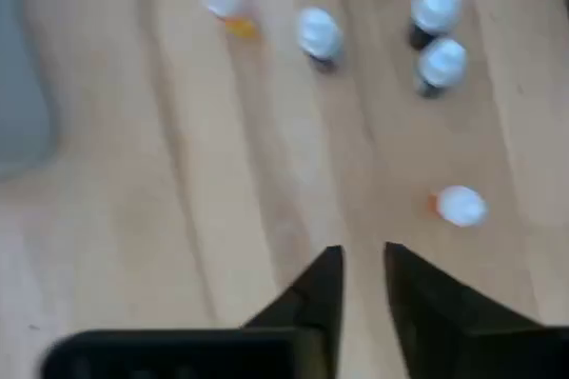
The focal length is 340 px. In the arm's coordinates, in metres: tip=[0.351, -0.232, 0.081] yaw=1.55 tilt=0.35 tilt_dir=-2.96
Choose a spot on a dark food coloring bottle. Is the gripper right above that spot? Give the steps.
Dark food coloring bottle: at (435, 16)
Going straight down, the gripper lands at: (358, 225)
Gap right in the picture ≈ 0.033 m
Gap up in the picture ≈ 0.096 m
Picture right, in the arm's axes = (cos(yaw), sin(yaw)) = (cos(1.55), sin(1.55)) = (0.021, 1.000)
Picture up, in the arm's axes = (-sin(yaw), cos(yaw)) = (-1.000, 0.021)
Move = gap right × picture right + gap up × picture up = 0.033 × (0.021, 1.000) + 0.096 × (-1.000, 0.021) = (-0.095, 0.035) m
Goal = tip + move = (0.351, -0.232) + (-0.095, 0.035) = (0.256, -0.197) m
Distance to move = √((-0.095)² + 0.035²) = 0.101 m
Lined up (within 0.02 m)? 0.101 ≥ 0.02, so no
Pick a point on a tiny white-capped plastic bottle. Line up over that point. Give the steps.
Tiny white-capped plastic bottle: at (318, 31)
Going straight down, the gripper lands at: (358, 225)
Gap right in the picture ≈ -0.018 m
Gap up in the picture ≈ 0.090 m
Picture right, in the arm's axes = (cos(yaw), sin(yaw)) = (cos(1.55), sin(1.55)) = (0.021, 1.000)
Picture up, in the arm's axes = (-sin(yaw), cos(yaw)) = (-1.000, 0.021)
Move = gap right × picture right + gap up × picture up = -0.018 × (0.021, 1.000) + 0.090 × (-1.000, 0.021) = (-0.090, -0.016) m
Goal = tip + move = (0.351, -0.232) + (-0.090, -0.016) = (0.261, -0.248) m
Distance to move = √((-0.090)² + (-0.016)²) = 0.091 m
Lined up before moving (within 0.02 m)? 0.091 ≥ 0.02, so no
